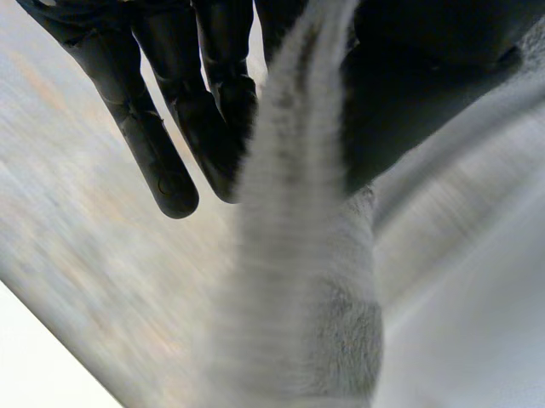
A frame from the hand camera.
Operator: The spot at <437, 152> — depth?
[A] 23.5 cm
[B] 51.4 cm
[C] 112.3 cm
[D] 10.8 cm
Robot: B
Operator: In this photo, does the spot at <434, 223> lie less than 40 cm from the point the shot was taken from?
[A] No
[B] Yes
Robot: A
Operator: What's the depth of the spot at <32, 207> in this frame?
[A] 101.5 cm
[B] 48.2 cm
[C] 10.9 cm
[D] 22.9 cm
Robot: B
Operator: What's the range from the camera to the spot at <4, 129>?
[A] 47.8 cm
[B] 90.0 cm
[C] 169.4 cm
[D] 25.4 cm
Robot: A
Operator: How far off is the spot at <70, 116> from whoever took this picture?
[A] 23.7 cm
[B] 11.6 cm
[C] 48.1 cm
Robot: C
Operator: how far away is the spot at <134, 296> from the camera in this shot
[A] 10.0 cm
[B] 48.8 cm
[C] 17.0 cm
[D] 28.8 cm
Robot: B
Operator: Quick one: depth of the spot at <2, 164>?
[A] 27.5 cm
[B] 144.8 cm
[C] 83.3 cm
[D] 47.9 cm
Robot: D
